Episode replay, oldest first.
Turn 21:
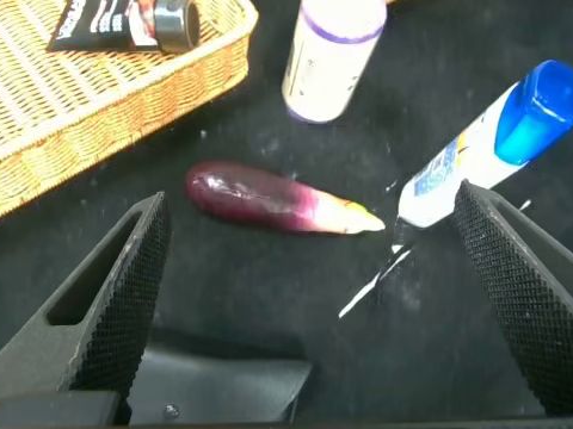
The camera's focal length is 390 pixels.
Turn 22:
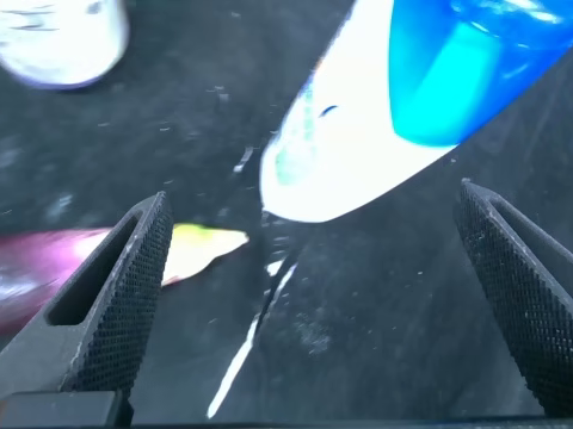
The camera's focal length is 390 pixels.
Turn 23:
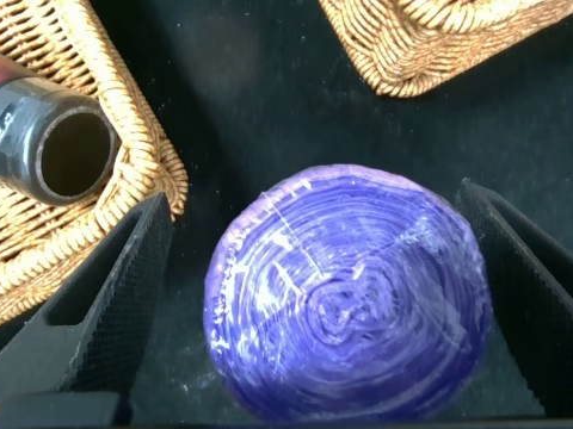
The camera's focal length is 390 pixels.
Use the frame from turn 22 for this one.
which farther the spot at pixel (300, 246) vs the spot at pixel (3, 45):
The spot at pixel (300, 246)
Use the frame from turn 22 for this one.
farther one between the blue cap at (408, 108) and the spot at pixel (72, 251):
The spot at pixel (72, 251)
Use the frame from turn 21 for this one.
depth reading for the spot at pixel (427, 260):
35 cm
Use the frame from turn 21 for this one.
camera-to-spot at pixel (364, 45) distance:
29 cm
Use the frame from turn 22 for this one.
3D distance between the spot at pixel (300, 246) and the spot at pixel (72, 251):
11 cm
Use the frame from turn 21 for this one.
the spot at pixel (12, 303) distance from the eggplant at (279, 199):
21 cm
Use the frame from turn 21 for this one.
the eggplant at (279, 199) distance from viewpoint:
30 cm
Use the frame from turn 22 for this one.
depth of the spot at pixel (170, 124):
21 cm
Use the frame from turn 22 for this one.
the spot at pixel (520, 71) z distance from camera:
7 cm
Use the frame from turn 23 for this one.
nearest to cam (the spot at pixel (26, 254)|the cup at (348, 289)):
The cup at (348, 289)
